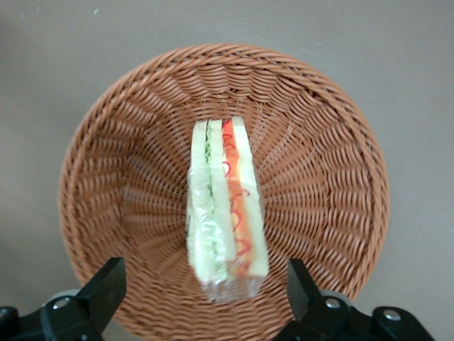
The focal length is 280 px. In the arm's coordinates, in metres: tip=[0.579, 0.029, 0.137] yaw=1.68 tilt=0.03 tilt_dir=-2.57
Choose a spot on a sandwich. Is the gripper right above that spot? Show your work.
Sandwich: pixel (223, 214)
Spot straight below the gripper: (210, 252)
Gap right in the picture ≈ 0.009 m
Gap up in the picture ≈ 0.019 m
Picture right, in the arm's axes = (cos(yaw), sin(yaw)) = (cos(1.68), sin(1.68)) = (-0.109, 0.994)
Picture up, in the arm's axes = (-sin(yaw), cos(yaw)) = (-0.994, -0.109)
Move = gap right · picture right + gap up · picture up = 0.009 · (-0.109, 0.994) + 0.019 · (-0.994, -0.109) = (-0.020, 0.007) m
New position = tip + move = (0.579, 0.029) + (-0.020, 0.007) = (0.559, 0.036) m
Length of the move = √((-0.020)² + 0.007²) = 0.021 m
Lined up (within 0.02 m)? 0.021 ≥ 0.02, so no
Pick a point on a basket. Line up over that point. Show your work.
Basket: pixel (340, 143)
Spot straight below the gripper: (210, 252)
Gap right in the picture ≈ 0.115 m
Gap up in the picture ≈ 0.066 m
Picture right, in the arm's axes = (cos(yaw), sin(yaw)) = (cos(1.68), sin(1.68)) = (-0.109, 0.994)
Picture up, in the arm's axes = (-sin(yaw), cos(yaw)) = (-0.994, -0.109)
Move = gap right · picture right + gap up · picture up = 0.115 · (-0.109, 0.994) + 0.066 · (-0.994, -0.109) = (-0.078, 0.107) m
New position = tip + move = (0.579, 0.029) + (-0.078, 0.107) = (0.501, 0.136) m
Length of the move = √((-0.078)² + 0.107²) = 0.132 m
Lined up already (within 0.02 m)? 0.132 ≥ 0.02, so no
